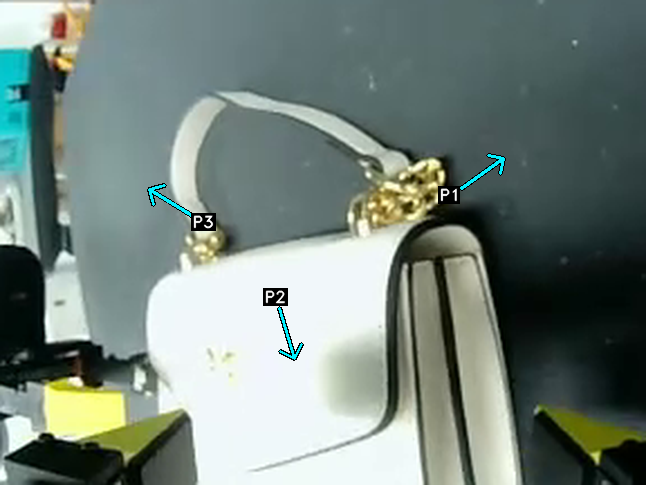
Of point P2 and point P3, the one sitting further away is point P3.
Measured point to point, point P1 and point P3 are 31.9cm apart.
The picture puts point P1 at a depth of 14.4cm.
